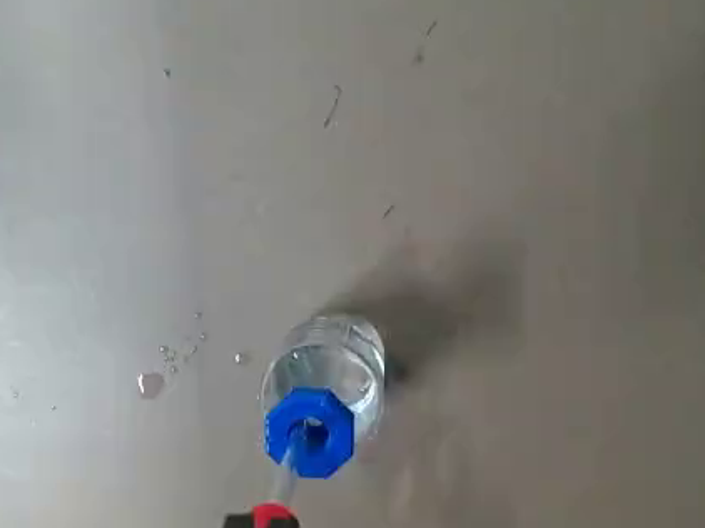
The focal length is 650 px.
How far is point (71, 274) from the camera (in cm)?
36.1
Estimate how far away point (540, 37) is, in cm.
30.3
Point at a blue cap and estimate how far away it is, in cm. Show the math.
Location: (309, 423)
Opposite edges: (309, 388), (309, 477)
Size in pixels = 477 - 388 = 89 px
Physical size ≈ 3.4 cm
Depth = focal length × physical size / size in pixels = 650 × 3.4 / 89 = 24.8 cm
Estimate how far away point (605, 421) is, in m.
0.342
